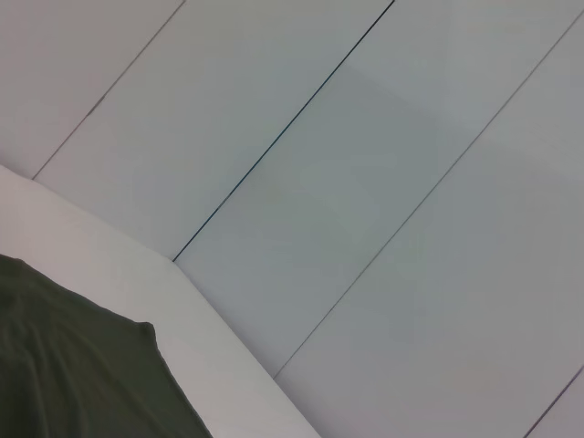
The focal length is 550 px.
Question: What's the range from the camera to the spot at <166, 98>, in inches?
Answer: 42.8in.

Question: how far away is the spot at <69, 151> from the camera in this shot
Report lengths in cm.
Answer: 102.0cm.

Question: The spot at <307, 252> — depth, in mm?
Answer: 1164mm.

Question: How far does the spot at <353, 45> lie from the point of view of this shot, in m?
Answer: 1.312m.

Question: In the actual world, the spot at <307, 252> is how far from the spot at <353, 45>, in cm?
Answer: 51.5cm.

